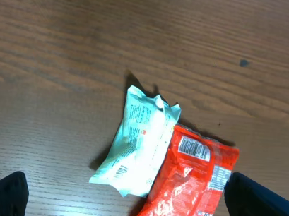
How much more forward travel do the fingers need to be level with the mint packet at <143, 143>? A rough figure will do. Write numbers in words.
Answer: sixteen centimetres
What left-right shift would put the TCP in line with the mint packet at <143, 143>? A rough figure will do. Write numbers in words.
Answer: two centimetres to the right
